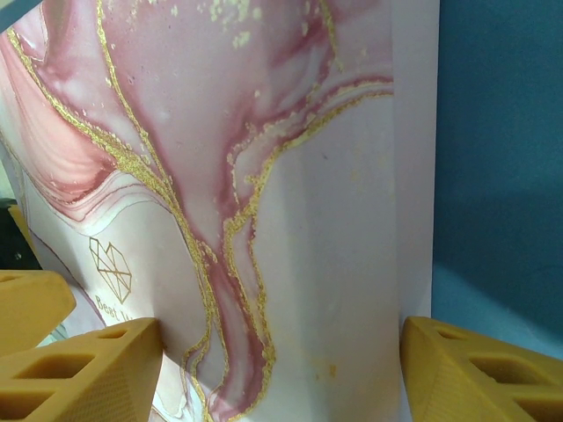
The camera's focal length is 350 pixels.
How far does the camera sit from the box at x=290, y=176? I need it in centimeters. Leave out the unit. 4.6
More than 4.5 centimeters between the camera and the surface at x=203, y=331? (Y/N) Y.
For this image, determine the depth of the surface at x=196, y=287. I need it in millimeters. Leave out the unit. 70
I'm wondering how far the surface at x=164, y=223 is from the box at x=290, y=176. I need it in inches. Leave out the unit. 1.4
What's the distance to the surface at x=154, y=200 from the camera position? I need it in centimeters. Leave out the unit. 6.9
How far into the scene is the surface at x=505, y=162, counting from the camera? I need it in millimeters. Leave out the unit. 90
